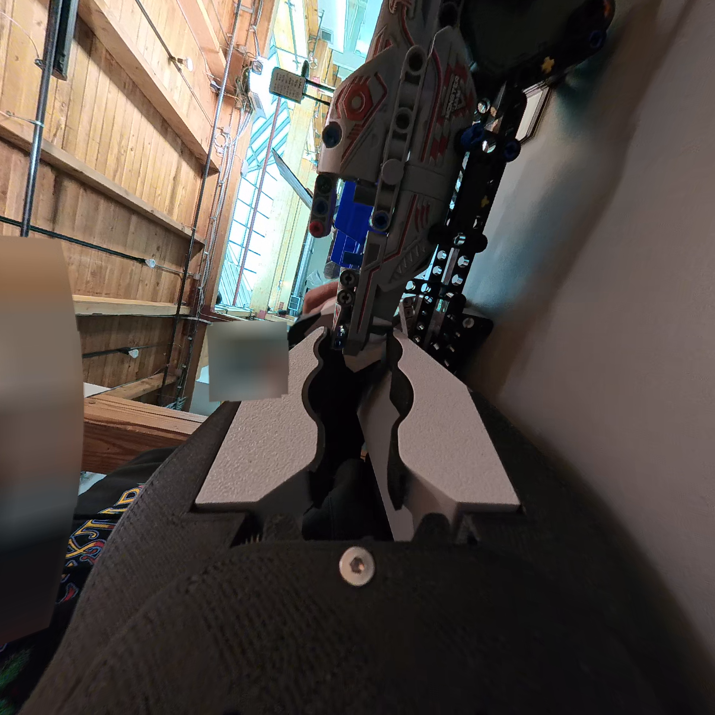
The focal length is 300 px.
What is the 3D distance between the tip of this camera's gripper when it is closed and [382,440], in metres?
0.144

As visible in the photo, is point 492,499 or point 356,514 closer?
point 492,499

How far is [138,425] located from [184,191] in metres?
5.199

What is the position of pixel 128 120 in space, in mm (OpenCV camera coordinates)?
(-2527, -2622, 3312)

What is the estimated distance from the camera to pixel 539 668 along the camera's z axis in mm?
40

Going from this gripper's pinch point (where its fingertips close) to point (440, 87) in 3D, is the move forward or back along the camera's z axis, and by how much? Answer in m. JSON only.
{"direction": "back", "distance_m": 0.053}

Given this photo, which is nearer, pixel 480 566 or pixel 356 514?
pixel 480 566

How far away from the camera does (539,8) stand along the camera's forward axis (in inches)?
3.87

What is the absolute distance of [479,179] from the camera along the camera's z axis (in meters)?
0.113

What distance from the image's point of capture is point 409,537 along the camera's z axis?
0.539ft

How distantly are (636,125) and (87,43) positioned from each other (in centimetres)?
448.1

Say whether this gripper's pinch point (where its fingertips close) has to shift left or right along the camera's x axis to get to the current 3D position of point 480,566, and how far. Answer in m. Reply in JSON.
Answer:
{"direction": "right", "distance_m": 0.020}

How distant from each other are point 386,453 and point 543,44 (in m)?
0.236

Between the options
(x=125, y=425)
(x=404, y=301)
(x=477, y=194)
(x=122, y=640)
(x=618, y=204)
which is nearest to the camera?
(x=122, y=640)

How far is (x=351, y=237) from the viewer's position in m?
0.460

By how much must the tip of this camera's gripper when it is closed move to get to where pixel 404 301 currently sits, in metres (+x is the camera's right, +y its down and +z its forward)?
(0.025, -0.015, 0.007)

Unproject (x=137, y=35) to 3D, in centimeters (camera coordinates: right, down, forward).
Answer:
(-229.8, -337.4, 314.1)

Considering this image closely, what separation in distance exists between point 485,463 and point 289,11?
743.2cm

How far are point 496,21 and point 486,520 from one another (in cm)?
15.1

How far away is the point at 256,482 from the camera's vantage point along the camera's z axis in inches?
2.63

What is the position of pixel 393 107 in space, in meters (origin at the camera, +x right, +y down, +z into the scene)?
(0.012, -0.086, 0.103)

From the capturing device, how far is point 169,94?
137.59 inches

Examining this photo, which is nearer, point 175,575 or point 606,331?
point 175,575

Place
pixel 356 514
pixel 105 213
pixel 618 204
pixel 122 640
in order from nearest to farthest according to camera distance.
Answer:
pixel 122 640, pixel 618 204, pixel 356 514, pixel 105 213

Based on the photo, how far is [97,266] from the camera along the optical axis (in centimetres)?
342.4

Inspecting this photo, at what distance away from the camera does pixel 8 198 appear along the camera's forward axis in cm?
239.2

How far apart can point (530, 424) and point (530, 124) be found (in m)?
0.148
